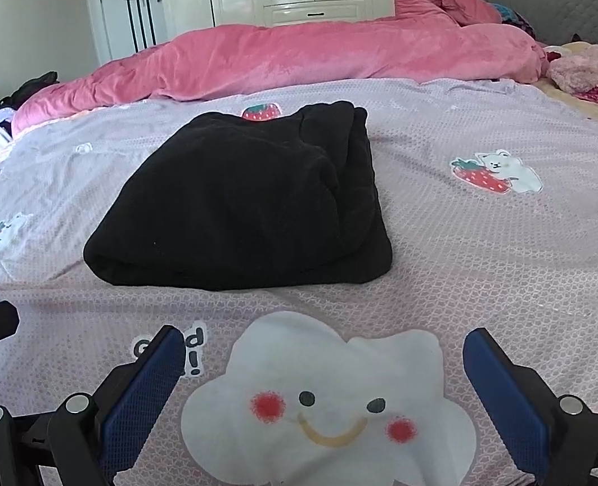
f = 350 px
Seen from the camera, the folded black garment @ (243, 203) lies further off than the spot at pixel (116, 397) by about 14.0cm.
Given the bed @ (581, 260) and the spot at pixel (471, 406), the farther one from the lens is the bed @ (581, 260).
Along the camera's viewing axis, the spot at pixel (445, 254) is 20.4cm out.
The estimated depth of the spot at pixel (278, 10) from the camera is 227.6cm.
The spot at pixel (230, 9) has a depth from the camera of 224.4cm.
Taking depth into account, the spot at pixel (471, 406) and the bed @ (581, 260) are 13.9cm apart.
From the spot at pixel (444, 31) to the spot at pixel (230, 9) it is 234.7cm.
